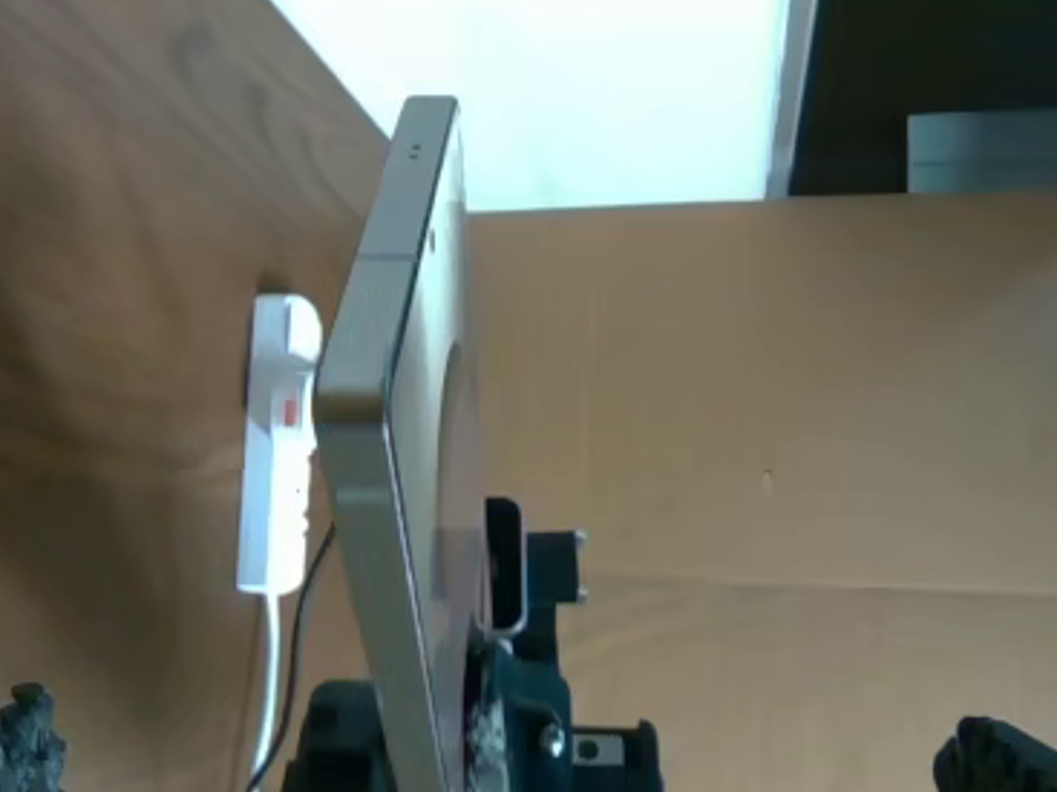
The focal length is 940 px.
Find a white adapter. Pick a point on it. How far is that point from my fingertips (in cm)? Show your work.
Where the fingertips would meet: pixel (519, 767), depth ≈ 9.5 cm
White adapter: pixel (286, 324), depth ≈ 64.6 cm
Ahead = object depth - fingertip depth = 64.6 - 9.5 = 55.1 cm
Right of the fingertips ≈ -16.6 cm
Down from the fingertips ≈ -11.1 cm
Total distance = √(ahead² + right² + down²) = √(55.1² + (-16.6)² + (-11.1)²) = 58.6 cm
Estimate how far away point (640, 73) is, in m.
0.770
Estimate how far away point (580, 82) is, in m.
0.784
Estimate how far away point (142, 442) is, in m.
0.530
